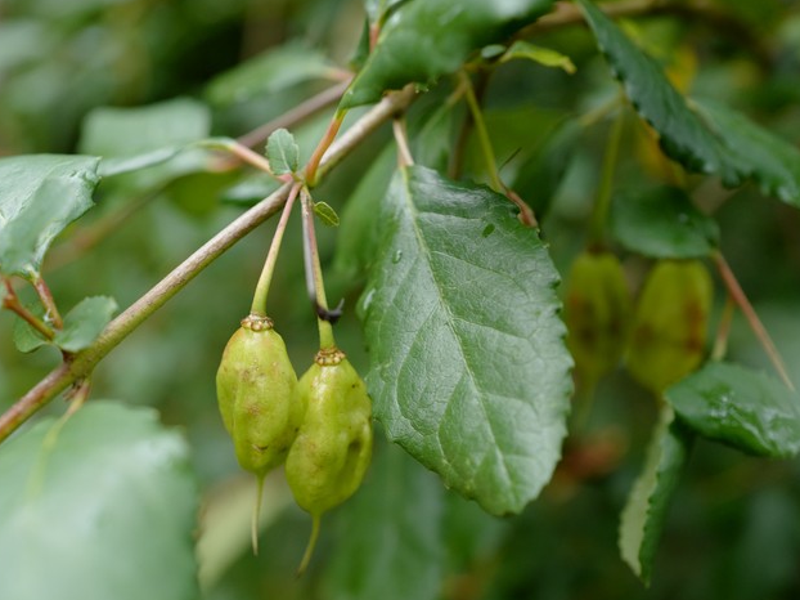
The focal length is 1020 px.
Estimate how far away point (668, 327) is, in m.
0.30
